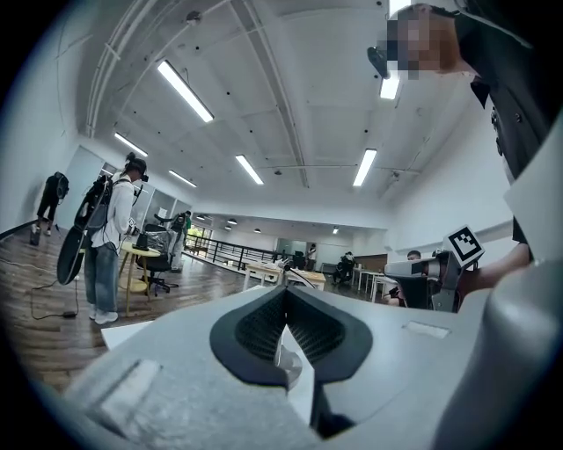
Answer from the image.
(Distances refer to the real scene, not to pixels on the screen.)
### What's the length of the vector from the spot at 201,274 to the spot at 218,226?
In the real scene, the spot at 201,274 and the spot at 218,226 are separated by 101.1 in, point to point.

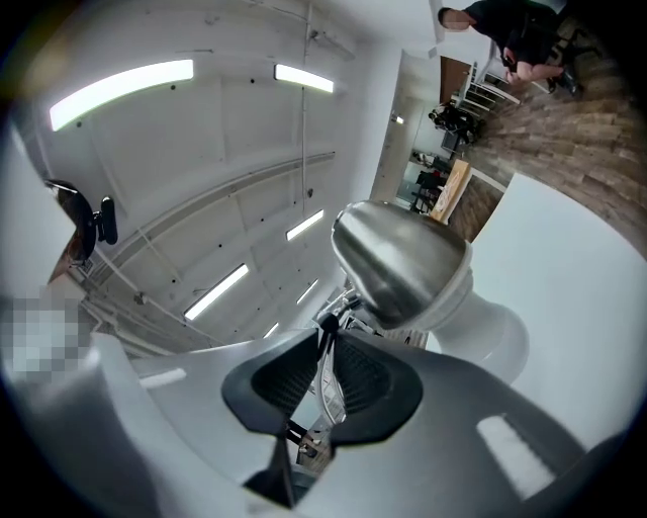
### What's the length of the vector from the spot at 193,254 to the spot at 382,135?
In the real scene, the spot at 193,254 and the spot at 382,135 are separated by 174.5 in, point to point.

